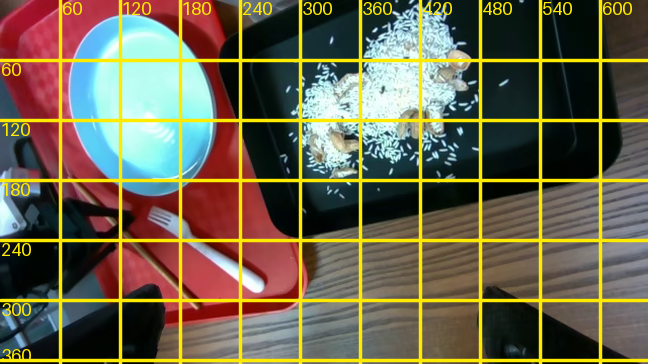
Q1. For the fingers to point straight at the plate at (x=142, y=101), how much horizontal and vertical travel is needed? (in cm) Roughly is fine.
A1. 20 centimetres to the left; 0 centimetres up

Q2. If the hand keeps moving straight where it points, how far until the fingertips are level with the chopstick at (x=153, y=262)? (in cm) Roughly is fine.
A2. 26 centimetres

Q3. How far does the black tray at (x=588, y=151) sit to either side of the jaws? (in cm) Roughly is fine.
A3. 20 centimetres to the right

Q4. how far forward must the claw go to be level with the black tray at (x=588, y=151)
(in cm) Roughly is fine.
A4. 16 centimetres

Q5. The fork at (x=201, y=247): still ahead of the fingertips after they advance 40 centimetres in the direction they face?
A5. no

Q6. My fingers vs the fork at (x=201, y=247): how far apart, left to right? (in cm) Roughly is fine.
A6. 14 centimetres to the left

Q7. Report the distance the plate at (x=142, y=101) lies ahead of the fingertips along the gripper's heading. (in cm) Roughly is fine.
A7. 29 centimetres

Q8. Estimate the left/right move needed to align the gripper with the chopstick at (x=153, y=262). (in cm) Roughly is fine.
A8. 21 centimetres to the left

